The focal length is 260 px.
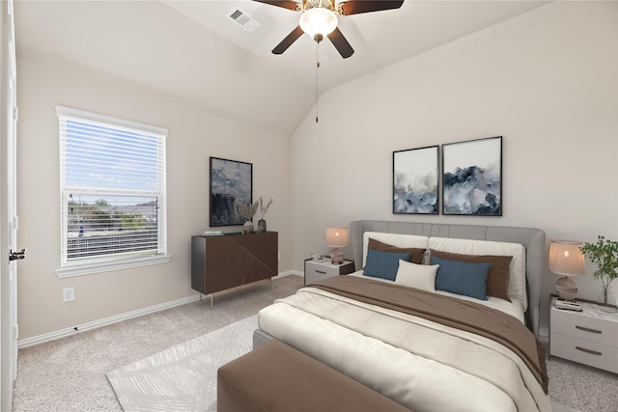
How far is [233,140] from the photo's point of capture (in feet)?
13.7

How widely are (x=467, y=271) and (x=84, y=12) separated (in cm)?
415

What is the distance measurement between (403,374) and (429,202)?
8.18ft

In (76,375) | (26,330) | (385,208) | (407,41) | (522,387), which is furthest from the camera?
(385,208)

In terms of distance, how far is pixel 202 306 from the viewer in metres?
3.51

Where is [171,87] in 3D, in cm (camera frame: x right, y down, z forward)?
(-171, -147, 326)

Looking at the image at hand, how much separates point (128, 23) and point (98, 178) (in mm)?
1603

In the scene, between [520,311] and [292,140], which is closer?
[520,311]

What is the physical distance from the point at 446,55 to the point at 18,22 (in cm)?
429

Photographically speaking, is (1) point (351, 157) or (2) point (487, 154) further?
(1) point (351, 157)

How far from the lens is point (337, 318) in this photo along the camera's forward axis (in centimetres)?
183

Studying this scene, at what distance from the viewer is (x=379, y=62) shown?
11.8 feet

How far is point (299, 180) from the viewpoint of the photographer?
4938 mm

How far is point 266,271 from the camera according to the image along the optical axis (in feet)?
13.2

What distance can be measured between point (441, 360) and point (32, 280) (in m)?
3.51

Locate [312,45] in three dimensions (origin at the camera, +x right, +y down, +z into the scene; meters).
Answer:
(0.04, -1.96, 3.22)

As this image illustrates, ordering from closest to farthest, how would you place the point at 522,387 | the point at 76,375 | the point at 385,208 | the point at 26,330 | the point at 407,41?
1. the point at 522,387
2. the point at 76,375
3. the point at 26,330
4. the point at 407,41
5. the point at 385,208

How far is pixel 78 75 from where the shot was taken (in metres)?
2.74

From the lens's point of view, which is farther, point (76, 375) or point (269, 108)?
point (269, 108)

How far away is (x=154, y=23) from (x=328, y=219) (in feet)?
11.0

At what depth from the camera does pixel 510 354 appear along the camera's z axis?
142 centimetres

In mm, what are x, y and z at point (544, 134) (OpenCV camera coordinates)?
(2366, -719, 2650)

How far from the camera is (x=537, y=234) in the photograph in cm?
248
